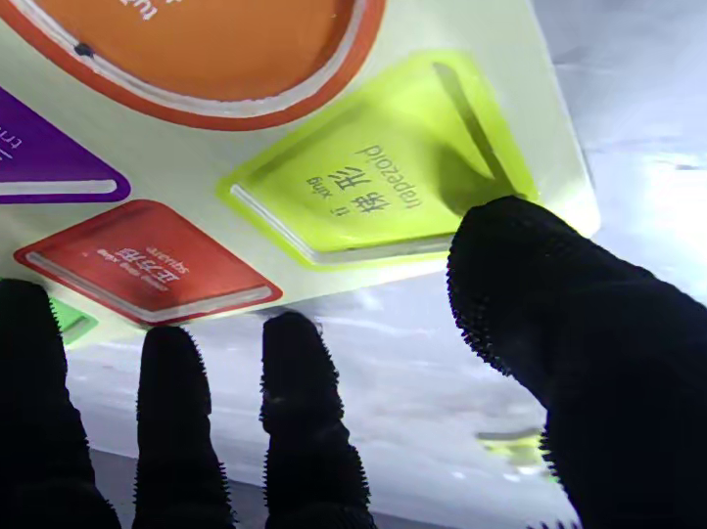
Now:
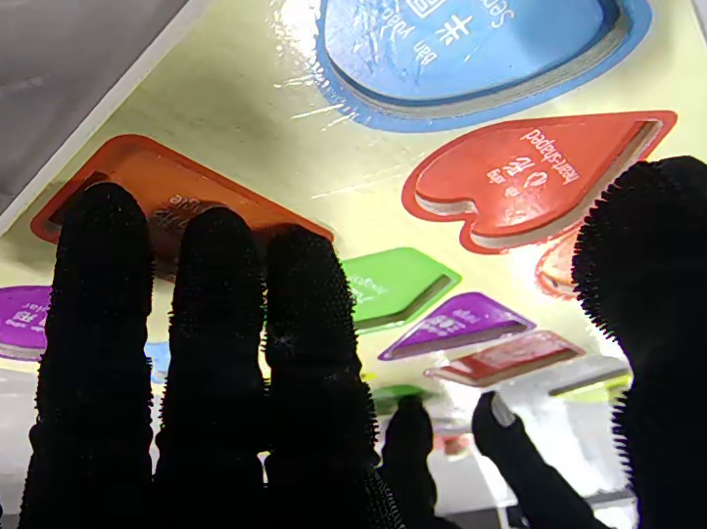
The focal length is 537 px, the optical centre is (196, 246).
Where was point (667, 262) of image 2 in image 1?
on the gripper
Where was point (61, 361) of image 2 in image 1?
on the gripper
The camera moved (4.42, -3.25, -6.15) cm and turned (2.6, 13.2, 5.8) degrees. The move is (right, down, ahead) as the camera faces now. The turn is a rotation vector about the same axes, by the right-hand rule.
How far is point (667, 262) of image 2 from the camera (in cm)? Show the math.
Match in image 1: it moves with the camera, so can't triangulate
Depth ~ 6.0 cm
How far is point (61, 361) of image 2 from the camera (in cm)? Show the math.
Match in image 1: it moves with the camera, so can't triangulate
Depth ~ 8.9 cm
